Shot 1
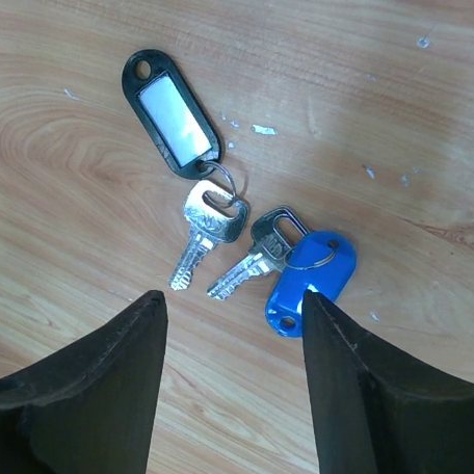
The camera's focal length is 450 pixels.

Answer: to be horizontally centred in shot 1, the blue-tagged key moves left.
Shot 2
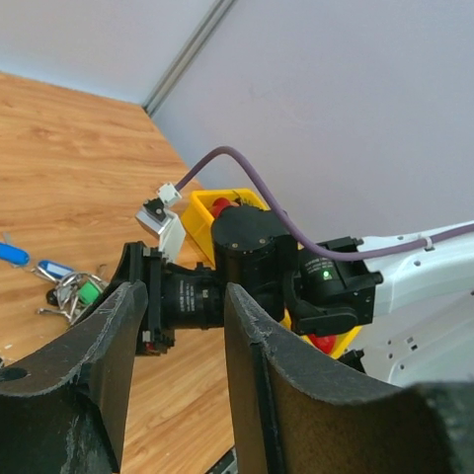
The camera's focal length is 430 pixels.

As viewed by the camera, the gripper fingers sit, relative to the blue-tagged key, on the right.
